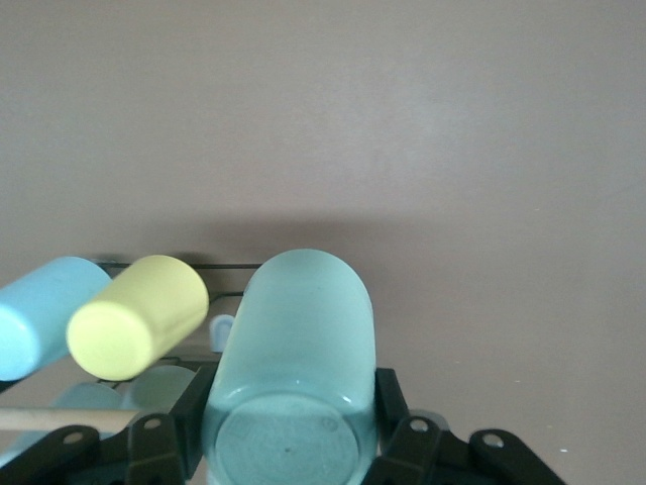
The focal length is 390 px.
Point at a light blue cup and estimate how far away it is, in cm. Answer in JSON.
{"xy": [290, 408], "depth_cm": 11.9}
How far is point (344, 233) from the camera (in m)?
0.39
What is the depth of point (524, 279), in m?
0.39
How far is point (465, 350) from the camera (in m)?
0.41
